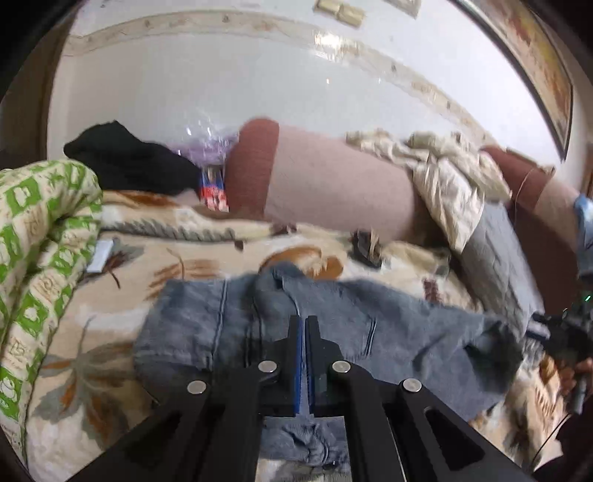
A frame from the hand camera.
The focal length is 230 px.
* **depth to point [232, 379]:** 67 millimetres
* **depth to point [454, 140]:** 623 millimetres
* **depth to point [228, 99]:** 540 millimetres
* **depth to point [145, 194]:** 305 millimetres
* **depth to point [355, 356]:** 220 millimetres
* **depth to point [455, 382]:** 239 millimetres
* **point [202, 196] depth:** 428 millimetres
